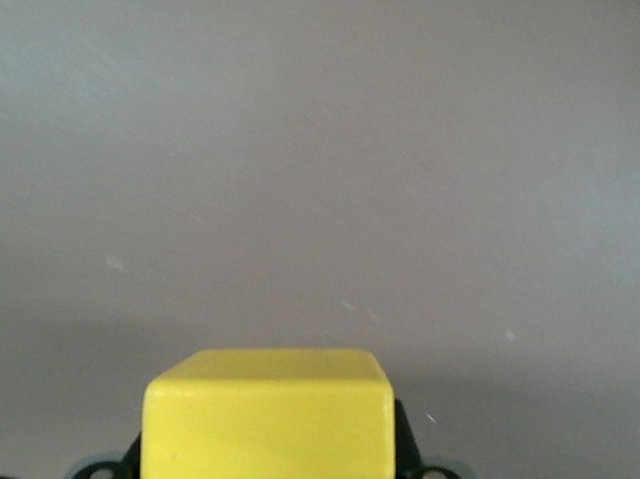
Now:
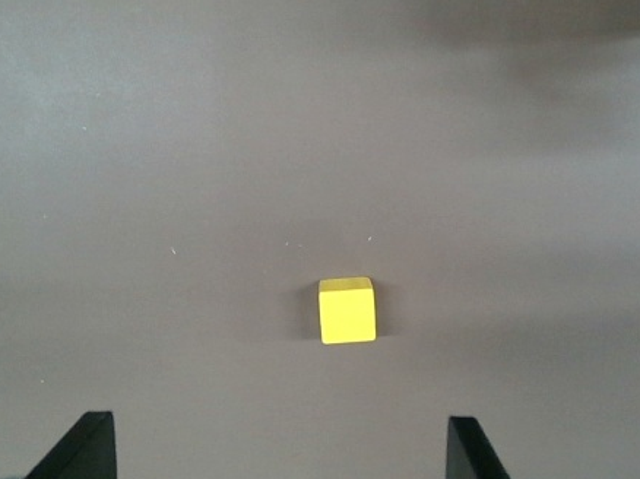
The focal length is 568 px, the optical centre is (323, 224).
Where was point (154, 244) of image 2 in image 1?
[83, 239]
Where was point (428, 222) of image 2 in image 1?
[628, 336]
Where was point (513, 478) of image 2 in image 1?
on the gripper
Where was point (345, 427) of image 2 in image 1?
out of view
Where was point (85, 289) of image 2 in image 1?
out of view
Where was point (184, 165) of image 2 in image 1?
[194, 99]
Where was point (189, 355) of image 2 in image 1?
out of view
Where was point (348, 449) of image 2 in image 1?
out of view
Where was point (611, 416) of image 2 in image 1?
out of view
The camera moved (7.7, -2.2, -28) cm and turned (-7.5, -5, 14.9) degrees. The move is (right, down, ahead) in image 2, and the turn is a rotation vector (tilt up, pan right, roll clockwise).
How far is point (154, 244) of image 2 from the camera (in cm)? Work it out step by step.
Same point in image 1: (83, 239)
Lens distortion: small
Corrected for the turn = (83, 239) rotated by (7.5, 5, -14.9) degrees = (141, 219)
Parallax in y = 219 - 244 = -25 px
Pixels from centre = 219 - 224 = -5 px
Depth = (focal length * move down - pixels from centre * move ahead) / parallax = (568 * (-2.2) - (-5) * (-28)) / (-25) = (-1249.6 - 140) / (-25) = -1389.6 / (-25) = 55.6 cm
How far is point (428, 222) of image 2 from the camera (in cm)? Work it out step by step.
Same point in image 1: (628, 336)
Lens distortion: small
Corrected for the turn = (628, 336) rotated by (7.5, 5, -14.9) degrees = (702, 173)
Parallax in x = 702 - 428 = 274 px
Pixels from centre = 702 - 323 = 379 px
Depth = (focal length * move right - pixels from centre * move ahead) / parallax = (568 * 7.7 - 379 * (-28)) / 274 = (4373.6 - (-10612)) / 274 = 14985.6 / 274 = 54.7 cm
